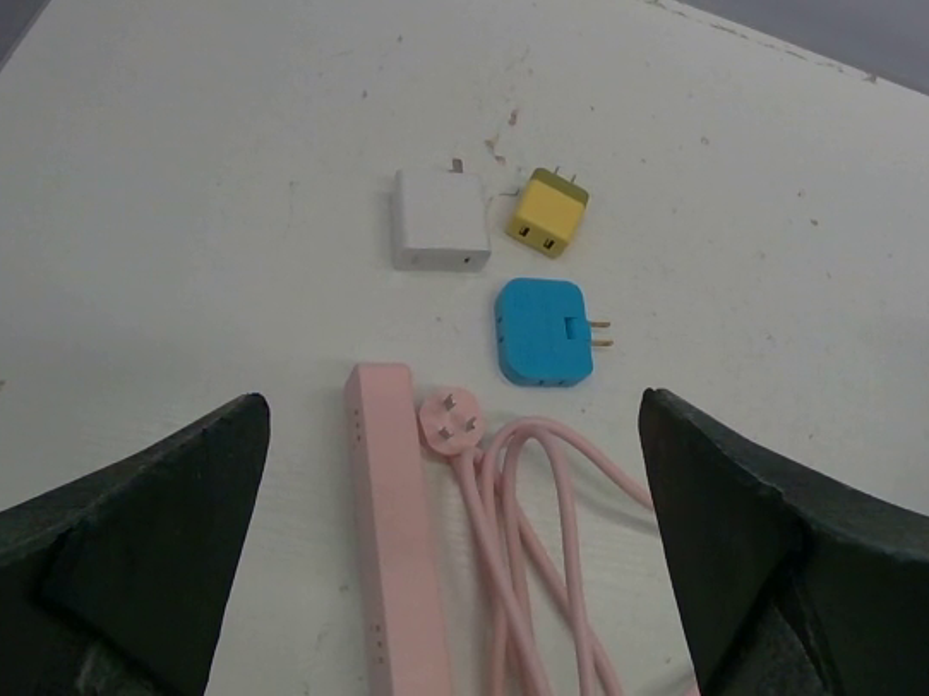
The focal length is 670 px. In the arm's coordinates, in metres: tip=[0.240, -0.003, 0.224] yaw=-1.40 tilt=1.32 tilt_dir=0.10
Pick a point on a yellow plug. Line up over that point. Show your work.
Yellow plug: pixel (552, 206)
Going straight down, the gripper lands at: (365, 516)
Offset right in the picture ~ 0.105 m
Offset up in the picture ~ 0.195 m
Picture right, in the arm's axes = (cos(yaw), sin(yaw)) = (cos(-1.40), sin(-1.40)) = (0.170, -0.985)
Picture up, in the arm's axes = (-sin(yaw), cos(yaw)) = (0.985, 0.170)
Move = offset right * picture right + offset up * picture up = 0.105 * (0.170, -0.985) + 0.195 * (0.985, 0.170) = (0.210, -0.070) m
New position = tip + move = (0.240, -0.003) + (0.210, -0.070) = (0.450, -0.073) m
Distance to move = sqrt(0.210**2 + (-0.070)**2) = 0.221 m
Lined up already (within 0.02 m)? 0.221 >= 0.02, so no
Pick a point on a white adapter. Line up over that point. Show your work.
White adapter: pixel (441, 234)
Going straight down, the gripper lands at: (365, 516)
Offset right in the picture ~ 0.033 m
Offset up in the picture ~ 0.162 m
Picture right, in the arm's axes = (cos(yaw), sin(yaw)) = (cos(-1.40), sin(-1.40)) = (0.170, -0.985)
Picture up, in the arm's axes = (-sin(yaw), cos(yaw)) = (0.985, 0.170)
Move = offset right * picture right + offset up * picture up = 0.033 * (0.170, -0.985) + 0.162 * (0.985, 0.170) = (0.165, -0.005) m
New position = tip + move = (0.240, -0.003) + (0.165, -0.005) = (0.405, -0.008) m
Distance to move = sqrt(0.165**2 + (-0.005)**2) = 0.165 m
Lined up already (within 0.02 m)? 0.165 >= 0.02, so no
